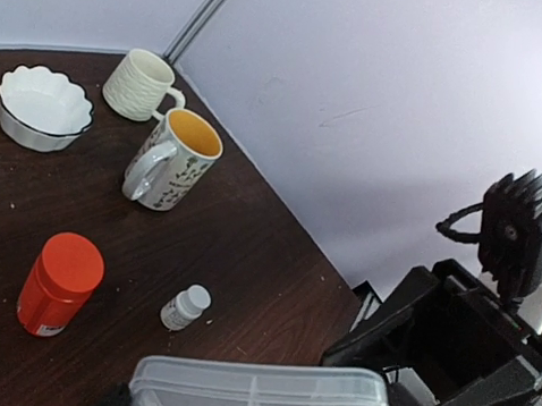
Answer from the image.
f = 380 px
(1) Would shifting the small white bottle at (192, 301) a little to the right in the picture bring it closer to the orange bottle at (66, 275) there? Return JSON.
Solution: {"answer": "no"}
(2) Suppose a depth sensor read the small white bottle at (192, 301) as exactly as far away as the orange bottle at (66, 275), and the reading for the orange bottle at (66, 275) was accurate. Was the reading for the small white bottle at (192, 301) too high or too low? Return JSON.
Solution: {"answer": "too low"}
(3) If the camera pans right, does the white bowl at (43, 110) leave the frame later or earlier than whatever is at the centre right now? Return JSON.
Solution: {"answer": "earlier"}
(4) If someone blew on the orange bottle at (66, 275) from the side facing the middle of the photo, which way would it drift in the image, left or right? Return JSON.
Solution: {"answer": "left"}
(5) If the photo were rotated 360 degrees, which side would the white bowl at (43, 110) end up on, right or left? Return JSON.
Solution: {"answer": "left"}
